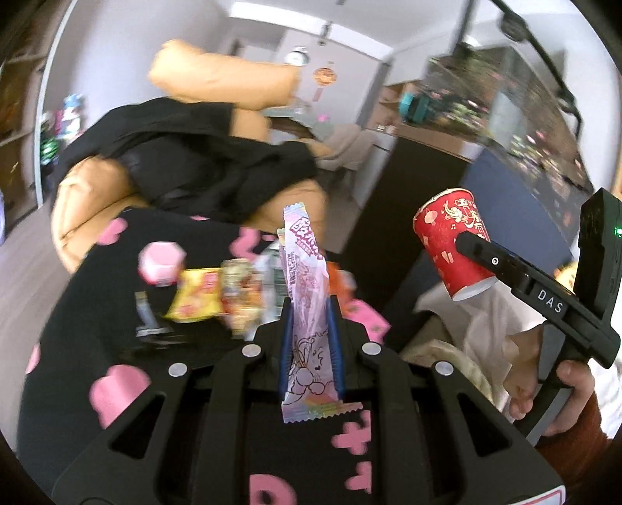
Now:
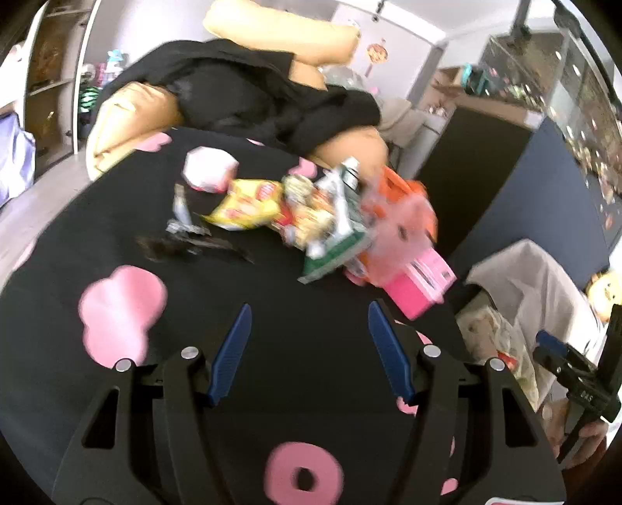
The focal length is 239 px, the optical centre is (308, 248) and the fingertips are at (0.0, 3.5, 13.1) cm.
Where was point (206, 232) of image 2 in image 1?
[169, 330]
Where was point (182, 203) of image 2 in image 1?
[146, 308]
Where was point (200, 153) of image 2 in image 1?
[151, 249]
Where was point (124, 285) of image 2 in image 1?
[119, 380]
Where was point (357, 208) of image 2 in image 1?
[283, 294]
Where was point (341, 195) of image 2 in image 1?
[269, 283]
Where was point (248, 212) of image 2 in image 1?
[197, 307]
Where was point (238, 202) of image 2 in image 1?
[189, 297]
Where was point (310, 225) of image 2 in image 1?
[243, 319]
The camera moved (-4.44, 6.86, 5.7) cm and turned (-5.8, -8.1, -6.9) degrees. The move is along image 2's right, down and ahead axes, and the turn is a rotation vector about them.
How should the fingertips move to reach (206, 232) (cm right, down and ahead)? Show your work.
Same point in image 1: (169, 330)
Lens distortion: too large to triangulate
Estimated depth ≈ 21.5 cm
Right of the camera ≈ -9.8 cm
Down from the camera ≈ -1.5 cm
Offset = (right, down, depth) - fingertips = (-9.8, -1.5, 21.5) - (0.0, 3.5, 13.1) = (-9.8, -5.0, 8.4) cm
Is that point where the fingertips would close? no
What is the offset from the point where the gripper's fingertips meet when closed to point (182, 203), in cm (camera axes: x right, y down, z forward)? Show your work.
Same point in image 1: (146, 308)
Lens distortion: too large to triangulate
Estimated depth ≈ 22.2 cm
Right of the camera ≈ -13.1 cm
Down from the camera ≈ -4.7 cm
Offset = (right, down, depth) - fingertips = (-13.1, -4.7, 22.2) - (0.0, 3.5, 13.1) = (-13.1, -8.2, 9.1) cm
Is that point where the fingertips would close? no
